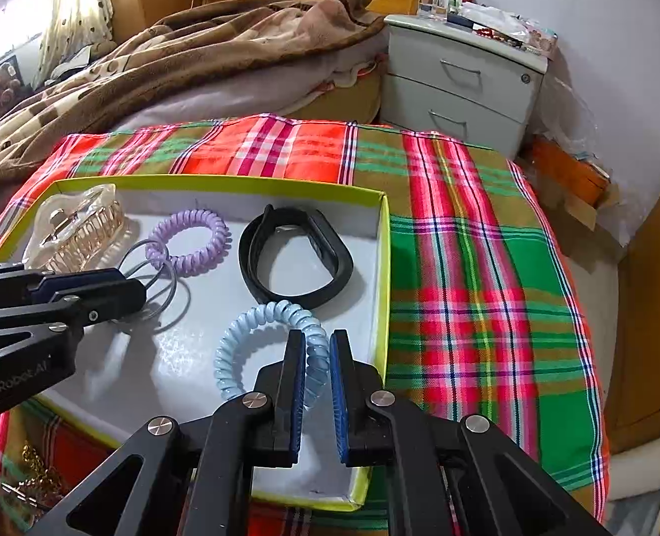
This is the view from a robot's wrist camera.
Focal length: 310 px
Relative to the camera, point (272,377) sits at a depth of 8.7 cm.
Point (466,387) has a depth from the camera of 12.8 cm.
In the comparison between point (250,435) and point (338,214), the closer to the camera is point (250,435).
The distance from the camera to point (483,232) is 19.2 cm.
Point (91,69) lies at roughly 63.6 cm from the camera.
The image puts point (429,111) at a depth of 67.9 cm.
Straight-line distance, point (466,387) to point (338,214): 11.6 cm.
